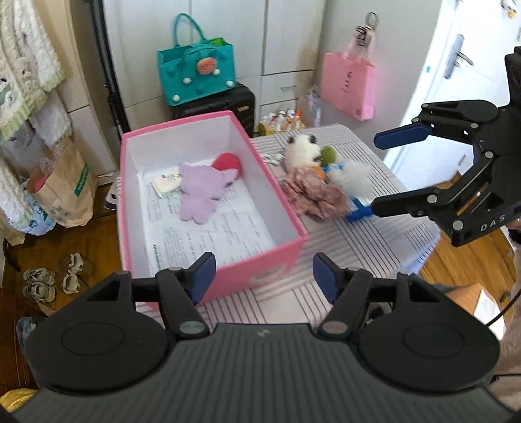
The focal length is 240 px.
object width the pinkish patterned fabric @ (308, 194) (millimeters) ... 63
